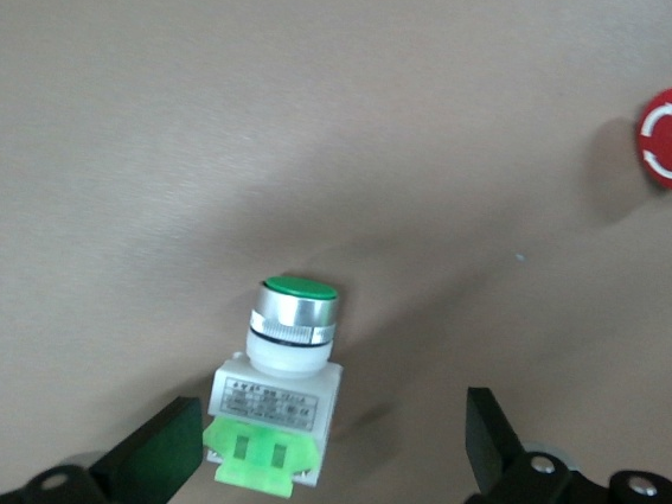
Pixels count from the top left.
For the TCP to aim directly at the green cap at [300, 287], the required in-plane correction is 1.1 centimetres to the left and 4.2 centimetres up.
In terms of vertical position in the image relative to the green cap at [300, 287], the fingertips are further down.
